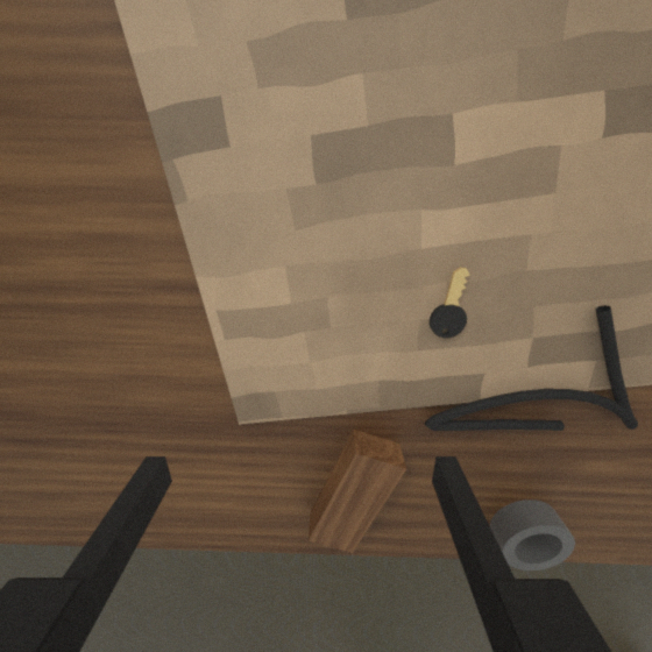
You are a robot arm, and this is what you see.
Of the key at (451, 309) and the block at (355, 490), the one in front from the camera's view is the key.
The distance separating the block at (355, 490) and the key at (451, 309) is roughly 13 cm.
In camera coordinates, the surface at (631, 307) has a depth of 16 cm.
